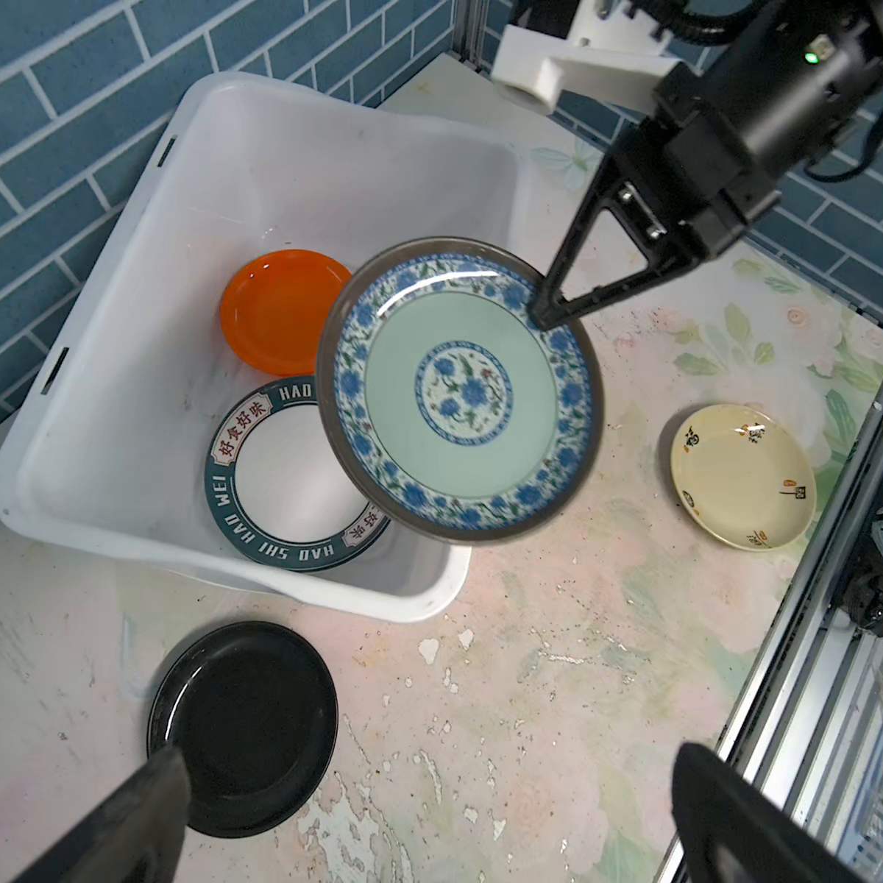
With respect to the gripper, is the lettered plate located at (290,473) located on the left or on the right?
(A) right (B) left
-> B
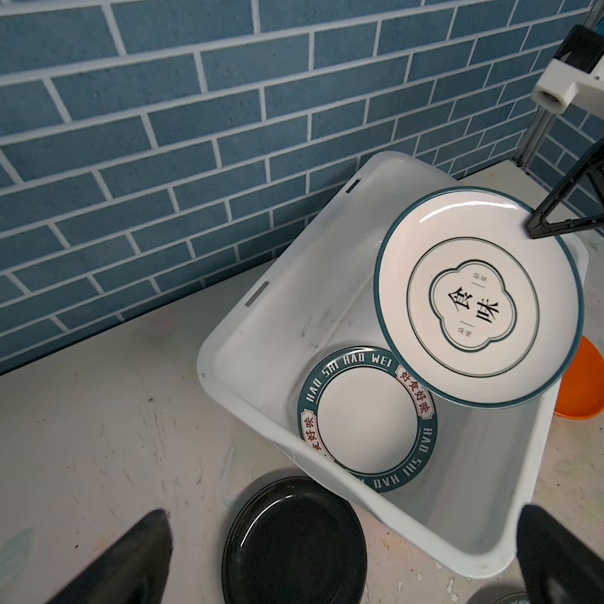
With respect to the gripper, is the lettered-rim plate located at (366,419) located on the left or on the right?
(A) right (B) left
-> A
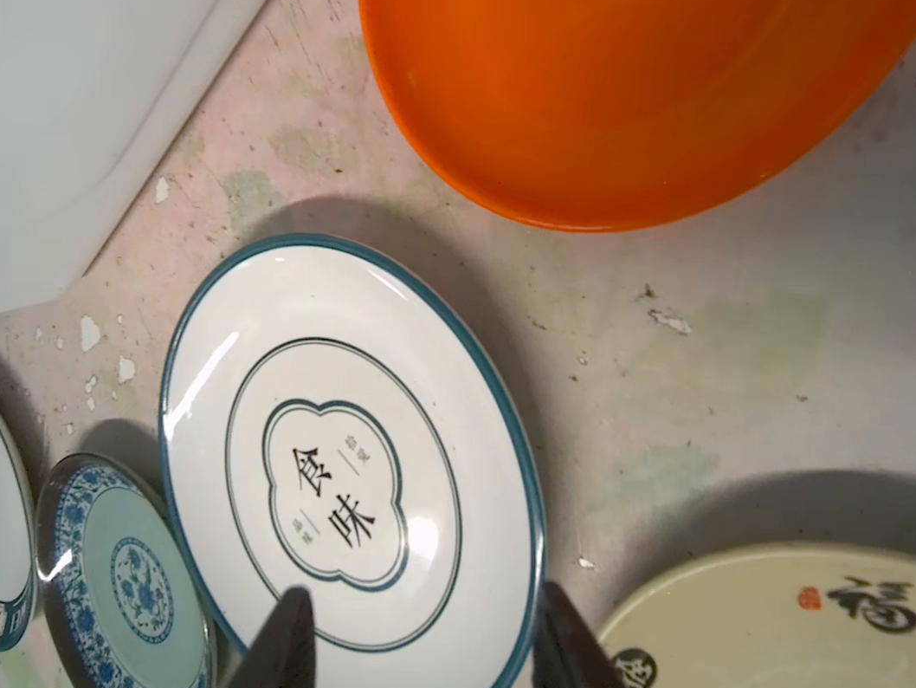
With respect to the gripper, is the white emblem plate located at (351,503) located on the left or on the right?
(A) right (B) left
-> B
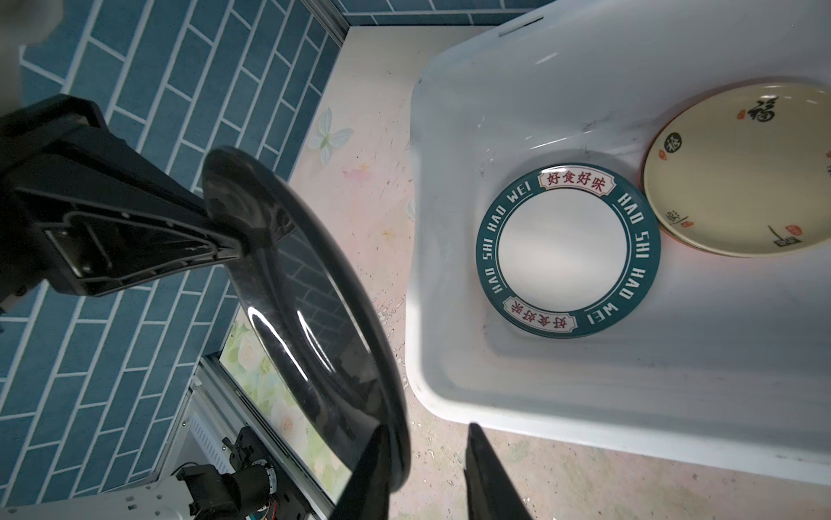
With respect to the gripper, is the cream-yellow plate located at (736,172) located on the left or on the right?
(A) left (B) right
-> B
